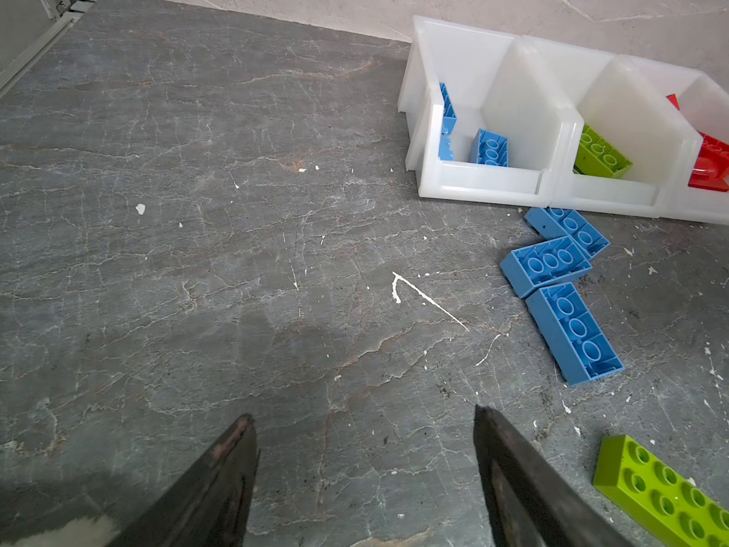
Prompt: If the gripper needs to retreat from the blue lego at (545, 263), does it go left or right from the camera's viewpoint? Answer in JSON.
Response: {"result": "left"}

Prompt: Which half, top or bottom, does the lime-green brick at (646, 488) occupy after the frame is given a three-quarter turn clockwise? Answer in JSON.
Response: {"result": "top"}

